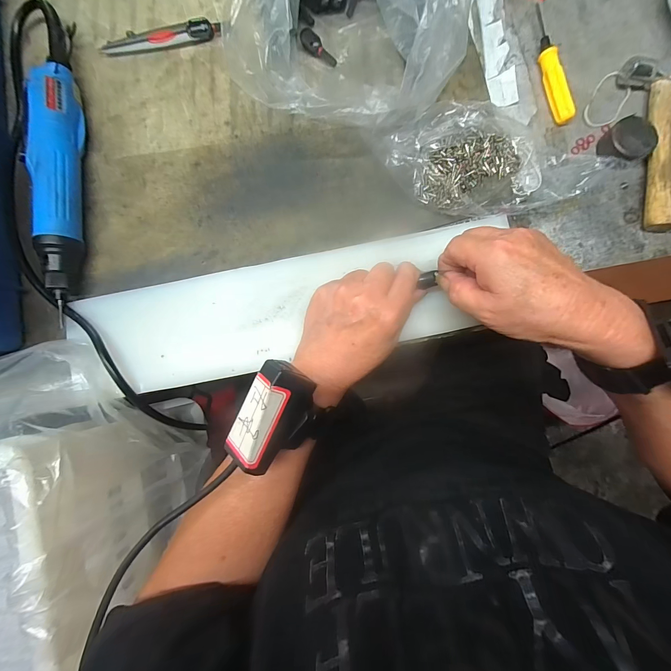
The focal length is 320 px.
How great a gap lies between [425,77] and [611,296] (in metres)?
0.23

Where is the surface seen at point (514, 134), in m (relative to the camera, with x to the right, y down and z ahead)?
(0.166, -0.186, 0.296)

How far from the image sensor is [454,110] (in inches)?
10.99

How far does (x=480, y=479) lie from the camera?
0.23 m

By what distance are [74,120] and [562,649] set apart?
0.49 meters

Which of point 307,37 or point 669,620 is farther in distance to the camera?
point 307,37

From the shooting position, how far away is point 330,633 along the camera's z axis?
148mm

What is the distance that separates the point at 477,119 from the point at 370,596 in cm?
36.4

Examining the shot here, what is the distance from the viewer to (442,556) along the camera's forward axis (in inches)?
6.94

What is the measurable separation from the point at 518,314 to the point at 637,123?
249mm

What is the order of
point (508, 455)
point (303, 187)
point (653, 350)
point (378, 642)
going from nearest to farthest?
1. point (378, 642)
2. point (653, 350)
3. point (508, 455)
4. point (303, 187)

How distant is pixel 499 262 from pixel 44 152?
37.5 cm

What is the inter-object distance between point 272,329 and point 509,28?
374 millimetres

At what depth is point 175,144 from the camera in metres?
0.31

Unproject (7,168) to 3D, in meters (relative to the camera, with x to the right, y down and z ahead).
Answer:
(-0.308, -0.157, 0.301)

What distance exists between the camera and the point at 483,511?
19.8 centimetres

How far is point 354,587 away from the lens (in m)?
0.16

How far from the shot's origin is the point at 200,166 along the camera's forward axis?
307mm

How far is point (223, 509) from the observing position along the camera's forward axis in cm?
22.5

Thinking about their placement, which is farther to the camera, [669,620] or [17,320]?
[17,320]

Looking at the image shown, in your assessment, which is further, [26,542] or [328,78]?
[328,78]

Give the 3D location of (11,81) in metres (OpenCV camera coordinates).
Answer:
(-0.317, -0.249, 0.313)

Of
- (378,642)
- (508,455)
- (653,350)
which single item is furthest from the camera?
(508,455)
